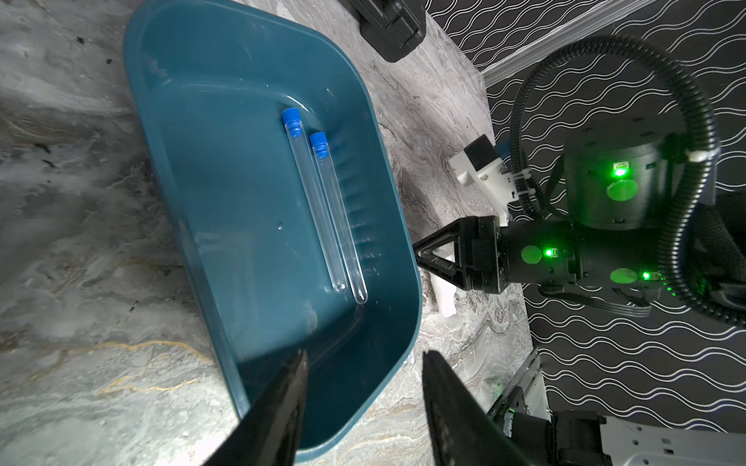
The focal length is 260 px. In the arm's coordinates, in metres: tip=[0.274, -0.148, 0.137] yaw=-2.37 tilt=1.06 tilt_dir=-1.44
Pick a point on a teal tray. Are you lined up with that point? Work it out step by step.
Teal tray: at (225, 161)
Spot straight below the gripper: (235, 341)
Gap right in the image ~ -0.024 m
Gap up in the image ~ 0.116 m
Image right, in the arm's axes = (cos(yaw), sin(yaw)) = (cos(-2.37), sin(-2.37)) = (-0.717, -0.697)
Image up, in the arm's axes = (-sin(yaw), cos(yaw)) = (0.697, -0.717)
Move = gap right * image right + gap up * image up = -0.024 * (-0.717, -0.697) + 0.116 * (0.697, -0.717) = (0.098, -0.066) m
New position = tip + move = (0.274, -0.148) + (0.098, -0.066) = (0.372, -0.214) m
Length of the move = sqrt(0.098**2 + (-0.066)**2) = 0.118 m
Lined up (within 0.02 m)? 0.118 >= 0.02, so no
